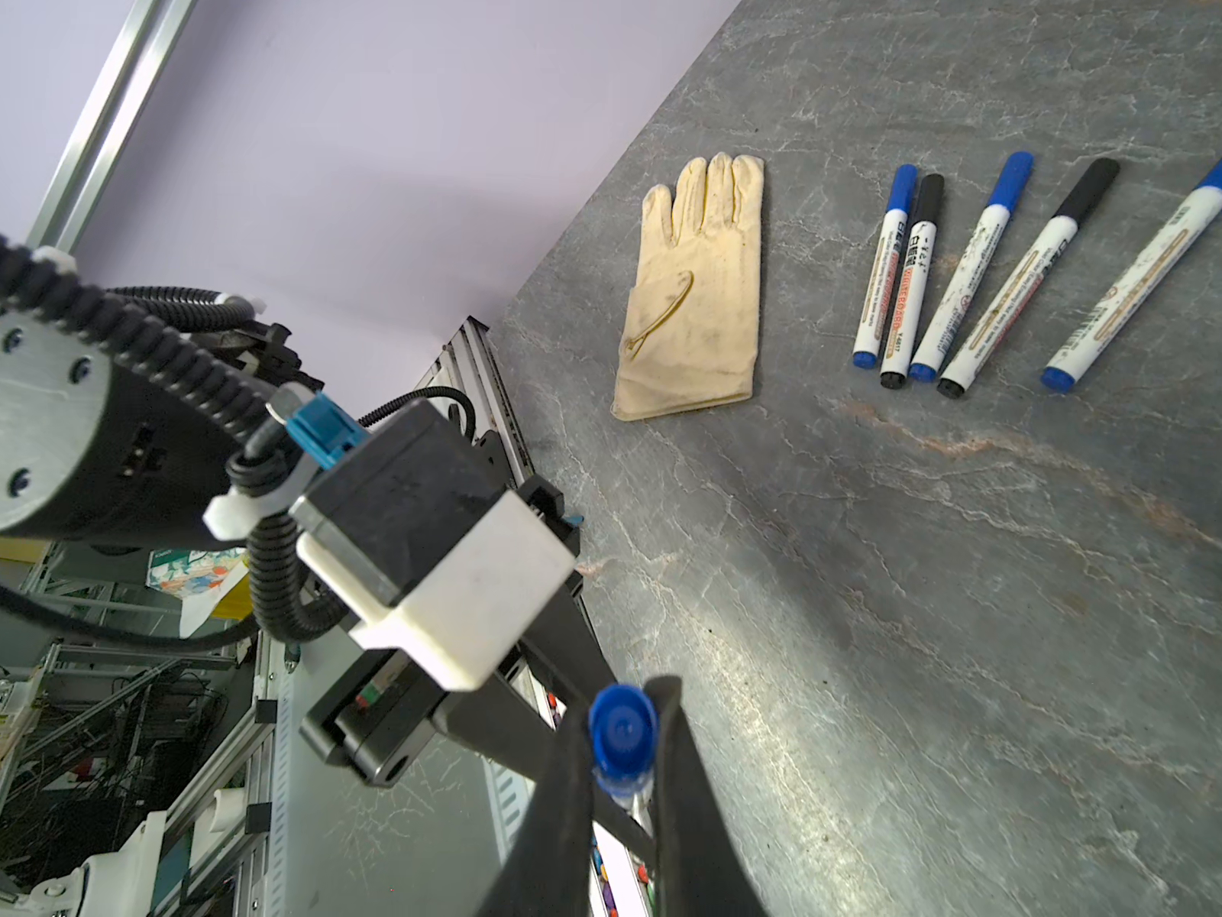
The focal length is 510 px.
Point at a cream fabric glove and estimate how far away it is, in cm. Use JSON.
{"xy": [686, 348], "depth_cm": 42.7}
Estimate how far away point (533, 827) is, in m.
0.064
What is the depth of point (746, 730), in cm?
30.0
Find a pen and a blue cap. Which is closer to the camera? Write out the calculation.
Pen: pixel (1094, 183), depth ~ 27.2 cm
Blue cap: pixel (1017, 166), depth ~ 30.0 cm
Compare the depths: 27.2 < 30.0
Answer: pen
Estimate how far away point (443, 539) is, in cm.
9.6
